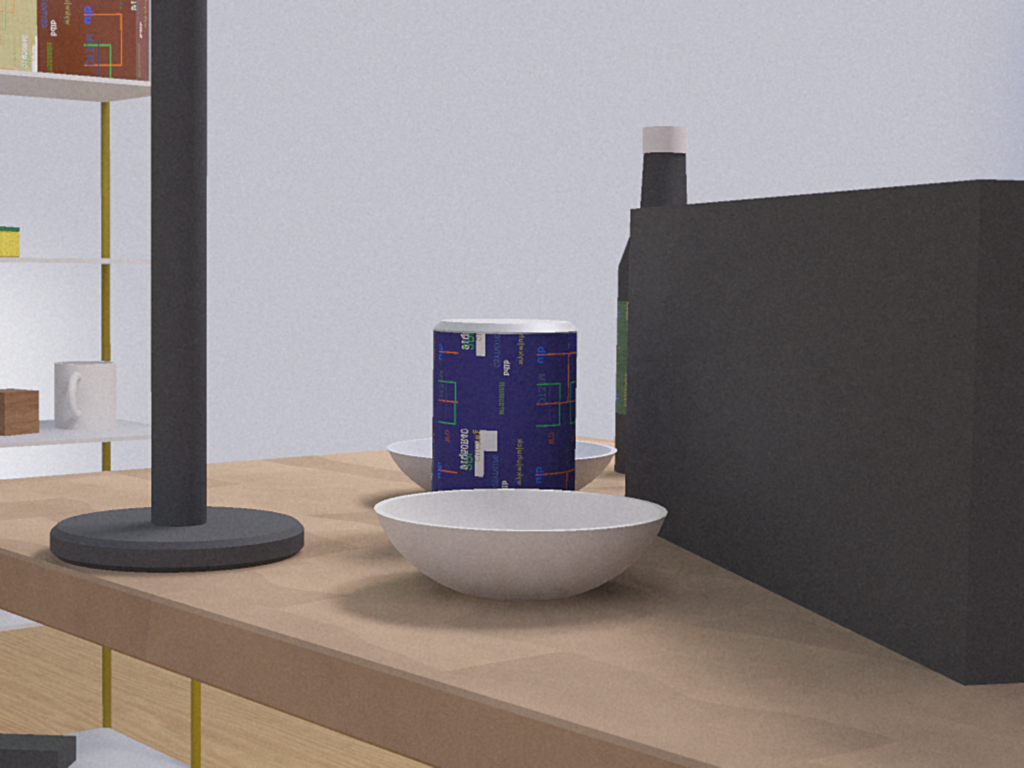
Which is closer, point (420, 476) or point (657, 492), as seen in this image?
point (657, 492)

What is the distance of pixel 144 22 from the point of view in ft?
6.86

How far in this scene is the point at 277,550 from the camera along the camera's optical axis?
79.9cm

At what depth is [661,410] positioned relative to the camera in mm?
891

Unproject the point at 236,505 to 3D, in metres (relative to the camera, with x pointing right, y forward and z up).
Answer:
(-0.157, 0.987, -0.069)

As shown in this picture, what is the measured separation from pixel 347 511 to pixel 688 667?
395 mm

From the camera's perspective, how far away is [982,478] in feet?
1.91

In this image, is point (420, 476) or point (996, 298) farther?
point (420, 476)

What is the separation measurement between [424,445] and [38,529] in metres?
0.26

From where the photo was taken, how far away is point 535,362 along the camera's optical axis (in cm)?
85.8

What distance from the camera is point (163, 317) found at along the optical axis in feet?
2.66

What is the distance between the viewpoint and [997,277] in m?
0.58

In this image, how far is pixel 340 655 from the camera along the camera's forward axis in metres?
0.62

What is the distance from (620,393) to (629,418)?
0.710 ft

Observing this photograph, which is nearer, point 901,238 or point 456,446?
point 901,238

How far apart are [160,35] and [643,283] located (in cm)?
28.1

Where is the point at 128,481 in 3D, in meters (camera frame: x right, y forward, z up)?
(-0.240, 1.086, -0.061)
